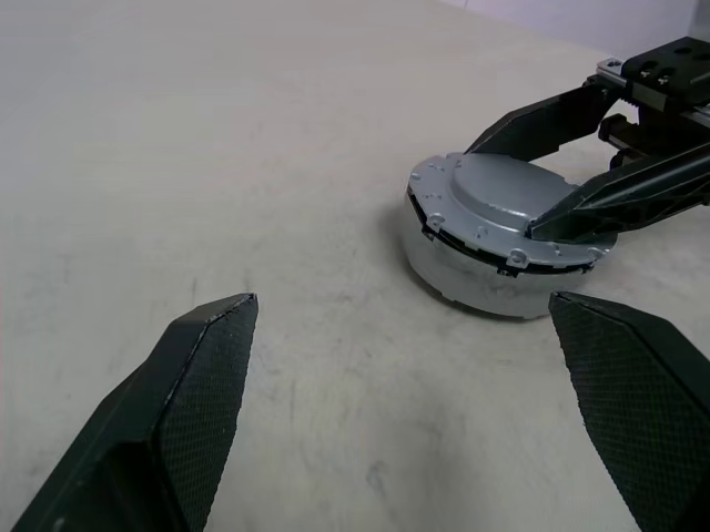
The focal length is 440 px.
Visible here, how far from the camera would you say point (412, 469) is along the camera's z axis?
0.458 feet

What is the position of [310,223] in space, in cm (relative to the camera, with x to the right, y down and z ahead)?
(-2.5, -2.3, 23.1)

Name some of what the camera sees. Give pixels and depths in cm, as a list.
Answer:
- motor housing [488,273]: 16.8 cm

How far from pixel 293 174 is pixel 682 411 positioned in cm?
23.4

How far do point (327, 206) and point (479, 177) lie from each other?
8.7 cm

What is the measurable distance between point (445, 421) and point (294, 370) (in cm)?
5.7

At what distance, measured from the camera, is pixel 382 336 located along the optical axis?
0.180m

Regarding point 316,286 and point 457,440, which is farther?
point 316,286

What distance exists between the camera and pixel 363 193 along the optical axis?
25.7 cm

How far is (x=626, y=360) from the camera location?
74 millimetres

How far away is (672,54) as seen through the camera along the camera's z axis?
0.577ft

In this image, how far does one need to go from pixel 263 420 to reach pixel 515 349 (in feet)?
0.344

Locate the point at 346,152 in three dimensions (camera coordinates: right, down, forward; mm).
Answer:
(-7, -78, 294)

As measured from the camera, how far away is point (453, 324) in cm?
18.9

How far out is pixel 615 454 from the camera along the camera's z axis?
0.077 meters

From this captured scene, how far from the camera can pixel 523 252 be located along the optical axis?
0.534 ft

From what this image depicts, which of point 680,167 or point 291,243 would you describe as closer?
point 680,167

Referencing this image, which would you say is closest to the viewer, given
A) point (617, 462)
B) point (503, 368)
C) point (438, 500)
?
point (617, 462)
